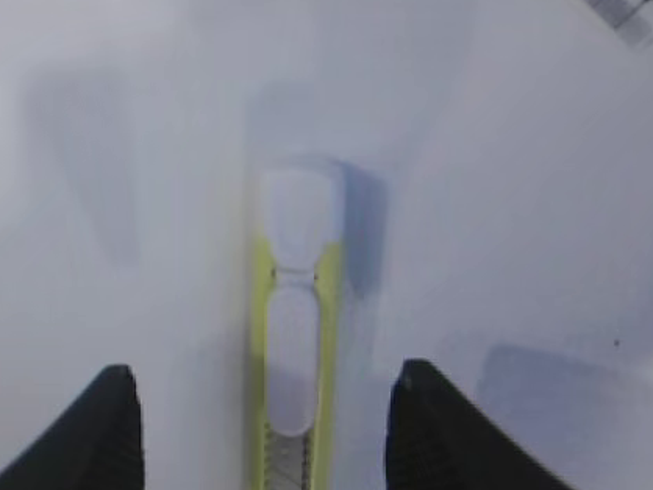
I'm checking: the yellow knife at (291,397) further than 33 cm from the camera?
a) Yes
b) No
b) No
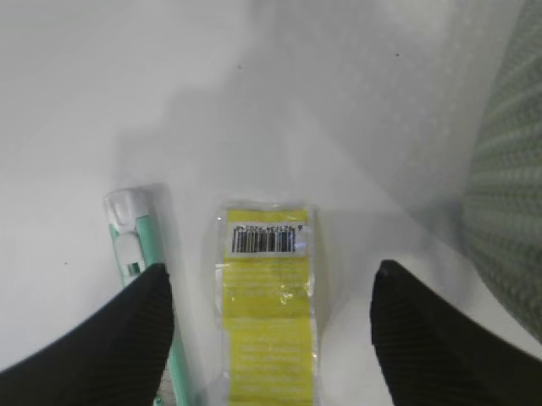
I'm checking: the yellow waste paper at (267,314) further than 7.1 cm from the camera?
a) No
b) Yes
b) Yes
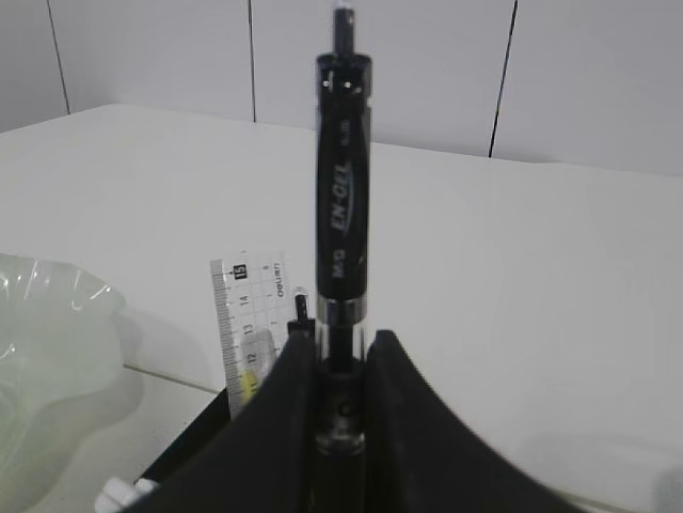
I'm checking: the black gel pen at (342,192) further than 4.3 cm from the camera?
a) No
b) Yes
b) Yes
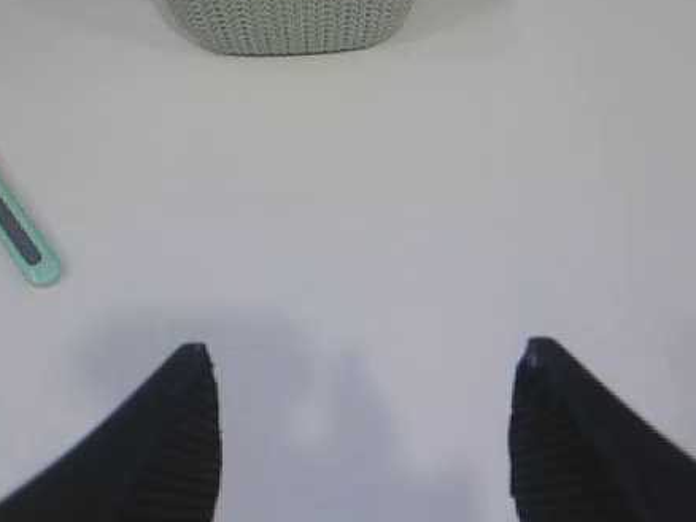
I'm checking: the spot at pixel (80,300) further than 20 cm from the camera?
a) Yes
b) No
a) Yes
